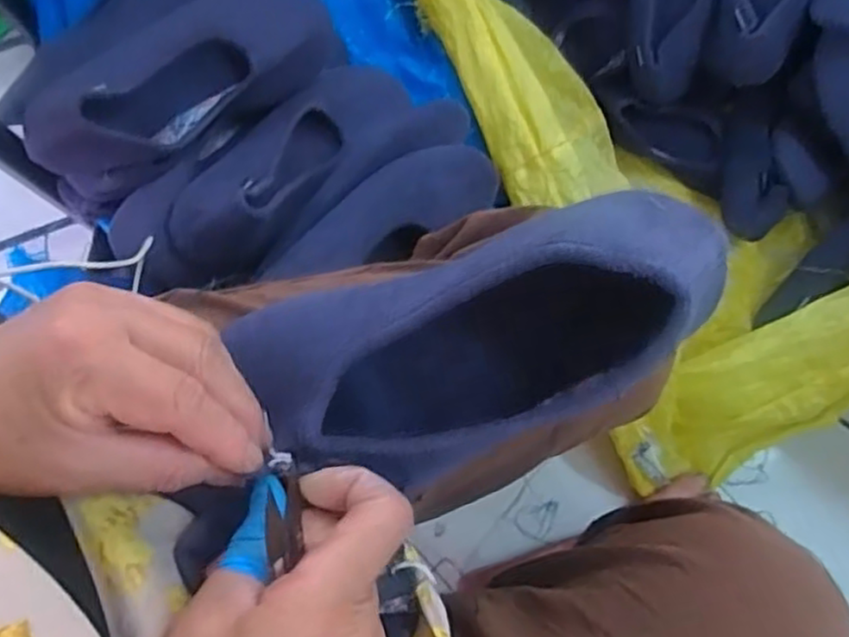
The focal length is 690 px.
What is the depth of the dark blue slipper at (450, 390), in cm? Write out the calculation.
Edges: (185, 582), (719, 228)
Actual size across the line of sight ≈ 26.1 cm
Size in the image = √((719 − 185)² + (582 − 228)²) = 641 px
Depth = focal length × actual size / size in the image = 690 × 26.1 / 641 = 28.1 cm
